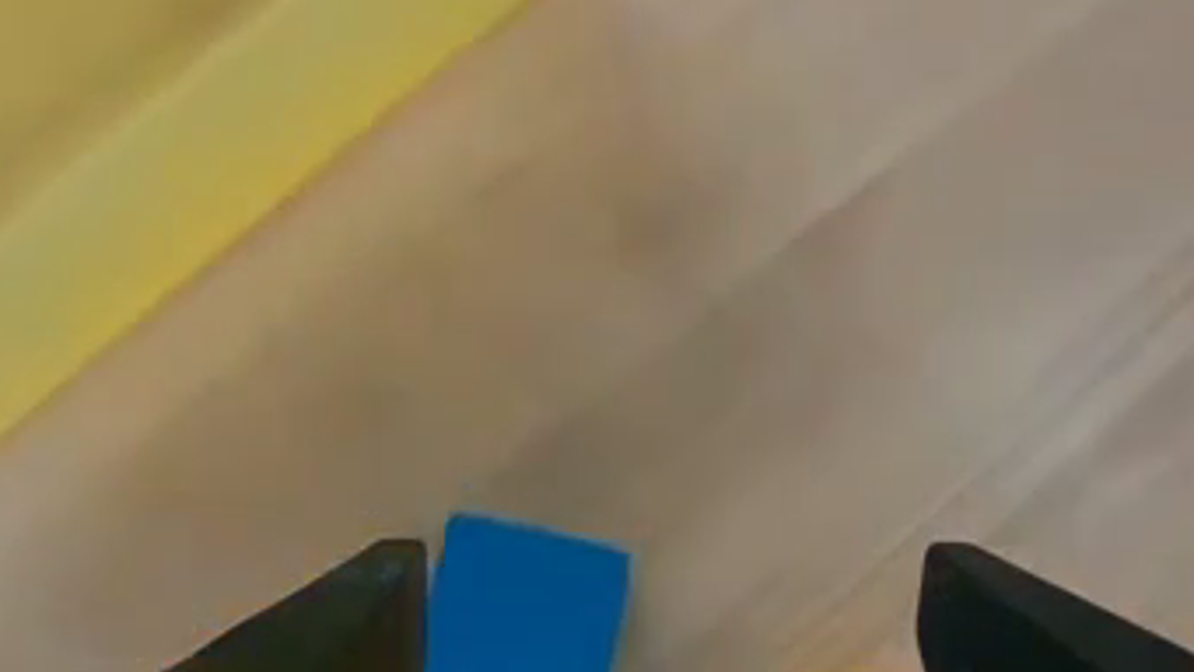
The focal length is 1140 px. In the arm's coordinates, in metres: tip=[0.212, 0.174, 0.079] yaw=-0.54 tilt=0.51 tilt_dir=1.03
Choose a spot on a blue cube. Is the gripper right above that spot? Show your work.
Blue cube: at (526, 621)
Where the gripper would land: (652, 592)
Error right in the image ≈ -0.021 m
Error up in the image ≈ -0.004 m
Image right, in the arm's axes = (cos(yaw), sin(yaw)) = (cos(-0.54), sin(-0.54)) = (0.858, -0.514)
Image up, in the arm's axes = (-sin(yaw), cos(yaw)) = (0.514, 0.858)
Move = error right * image right + error up * image up = -0.021 * (0.858, -0.514) + (-0.004) * (0.514, 0.858) = (-0.020, 0.007) m
New position = tip + move = (0.212, 0.174) + (-0.020, 0.007) = (0.192, 0.181) m
Length of the move = sqrt((-0.020)^2 + 0.007^2) = 0.021 m
Lined up (within 0.02 m)? 0.021 >= 0.02, so no
